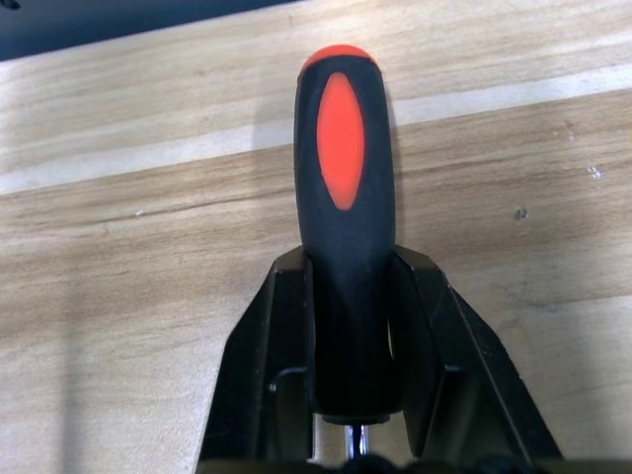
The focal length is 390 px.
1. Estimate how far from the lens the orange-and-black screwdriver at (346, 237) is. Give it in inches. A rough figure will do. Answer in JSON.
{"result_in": 4}
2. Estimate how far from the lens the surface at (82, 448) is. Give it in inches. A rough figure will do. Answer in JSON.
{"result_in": 4}
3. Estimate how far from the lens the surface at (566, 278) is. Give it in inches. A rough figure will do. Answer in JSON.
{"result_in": 4}
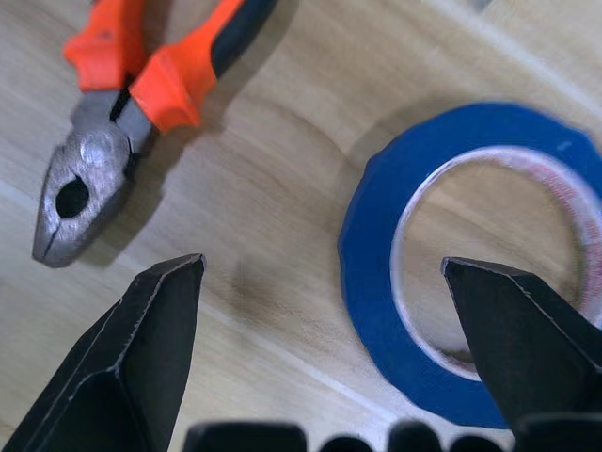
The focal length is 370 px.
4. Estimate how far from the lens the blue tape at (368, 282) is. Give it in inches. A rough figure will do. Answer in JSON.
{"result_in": 5}
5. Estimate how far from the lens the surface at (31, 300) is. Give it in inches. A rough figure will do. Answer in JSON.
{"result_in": 5}
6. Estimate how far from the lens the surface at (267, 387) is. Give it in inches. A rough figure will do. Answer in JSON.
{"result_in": 5}
